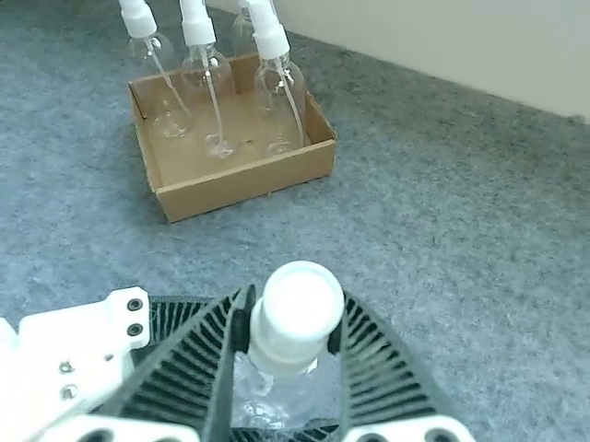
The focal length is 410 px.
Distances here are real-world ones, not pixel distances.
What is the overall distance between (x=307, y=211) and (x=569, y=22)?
10.98 inches

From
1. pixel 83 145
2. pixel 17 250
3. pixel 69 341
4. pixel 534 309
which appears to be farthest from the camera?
pixel 83 145

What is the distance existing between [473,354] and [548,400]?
1.98 inches

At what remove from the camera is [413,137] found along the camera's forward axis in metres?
0.402

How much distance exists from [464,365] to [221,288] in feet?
0.581

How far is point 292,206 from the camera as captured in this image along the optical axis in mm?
354

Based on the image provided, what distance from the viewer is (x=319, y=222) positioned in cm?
34.5

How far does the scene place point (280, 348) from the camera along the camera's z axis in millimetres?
110

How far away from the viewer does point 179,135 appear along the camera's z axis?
404mm

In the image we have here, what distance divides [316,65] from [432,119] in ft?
0.483

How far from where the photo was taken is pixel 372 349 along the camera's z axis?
0.099 m

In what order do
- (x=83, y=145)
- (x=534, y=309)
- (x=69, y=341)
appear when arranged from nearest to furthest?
1. (x=69, y=341)
2. (x=534, y=309)
3. (x=83, y=145)

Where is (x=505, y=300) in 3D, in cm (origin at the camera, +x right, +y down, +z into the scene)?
(14.5, 5.8, 30.3)

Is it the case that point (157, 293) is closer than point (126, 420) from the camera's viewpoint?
No

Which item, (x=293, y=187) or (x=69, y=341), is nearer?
(x=69, y=341)

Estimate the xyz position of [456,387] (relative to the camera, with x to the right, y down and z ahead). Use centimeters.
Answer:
(9.7, 10.7, 26.9)

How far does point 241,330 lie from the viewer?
113 millimetres

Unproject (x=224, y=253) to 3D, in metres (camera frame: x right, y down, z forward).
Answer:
(-0.064, 0.025, 0.328)

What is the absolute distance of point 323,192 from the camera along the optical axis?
14.28 inches

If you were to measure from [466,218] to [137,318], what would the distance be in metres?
0.279

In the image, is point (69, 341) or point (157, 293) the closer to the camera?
point (69, 341)

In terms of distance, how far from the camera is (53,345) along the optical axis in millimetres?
134

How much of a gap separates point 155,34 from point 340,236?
0.731 feet
